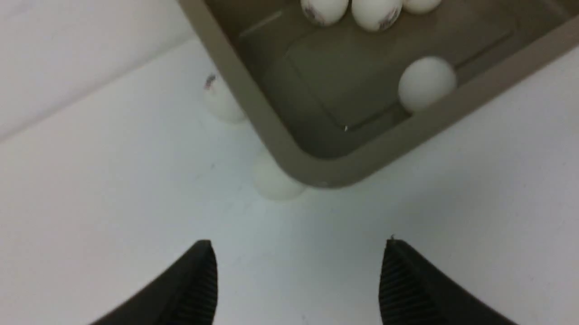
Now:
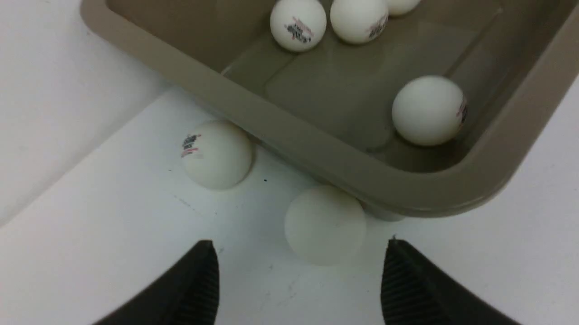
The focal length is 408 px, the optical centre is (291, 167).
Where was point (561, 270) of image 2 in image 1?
hidden
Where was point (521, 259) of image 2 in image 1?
hidden
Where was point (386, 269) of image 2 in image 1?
on the gripper
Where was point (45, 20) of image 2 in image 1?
out of view
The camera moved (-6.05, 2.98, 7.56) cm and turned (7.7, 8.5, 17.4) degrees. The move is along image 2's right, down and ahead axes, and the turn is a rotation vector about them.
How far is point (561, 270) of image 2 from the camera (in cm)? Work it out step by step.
Same point in image 1: hidden, so can't triangulate
Estimated depth ≈ 20.4 cm
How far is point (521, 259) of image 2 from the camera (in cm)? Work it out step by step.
Same point in image 1: hidden, so can't triangulate
Estimated depth ≈ 21.0 cm
